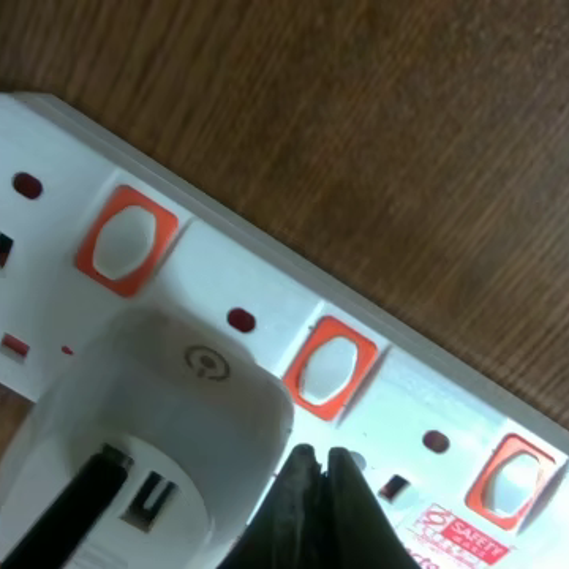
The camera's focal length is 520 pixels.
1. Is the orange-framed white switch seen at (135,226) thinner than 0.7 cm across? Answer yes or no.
No.
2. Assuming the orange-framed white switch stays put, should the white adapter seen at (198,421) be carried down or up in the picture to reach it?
Up.
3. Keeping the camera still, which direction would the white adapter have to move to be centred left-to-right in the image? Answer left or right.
Right.
